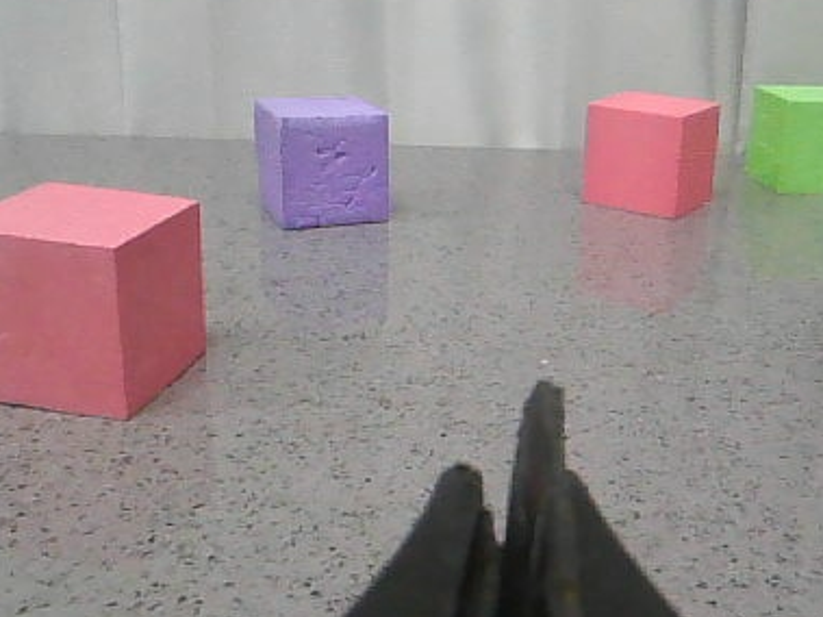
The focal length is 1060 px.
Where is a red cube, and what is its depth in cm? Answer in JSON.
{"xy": [77, 290], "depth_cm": 34.2}
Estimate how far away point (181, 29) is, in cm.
74.3
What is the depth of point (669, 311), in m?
0.473
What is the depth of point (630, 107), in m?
0.614
